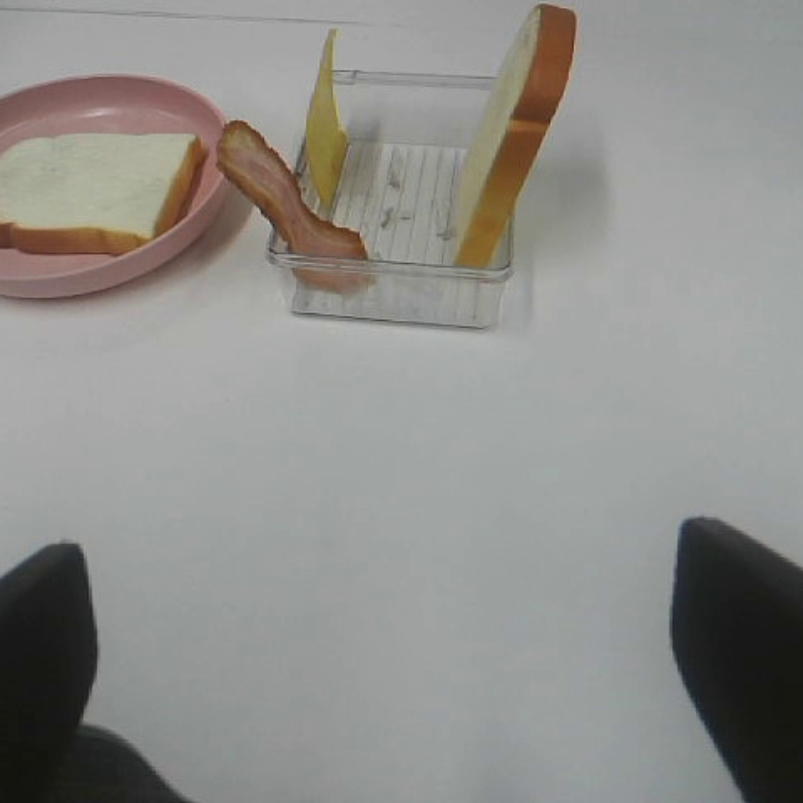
- alignment offset from the gripper's centerline to the bacon strip: 0.054 meters left / 0.016 meters up.
- the bacon strip distance along gripper axis: 0.349 meters.
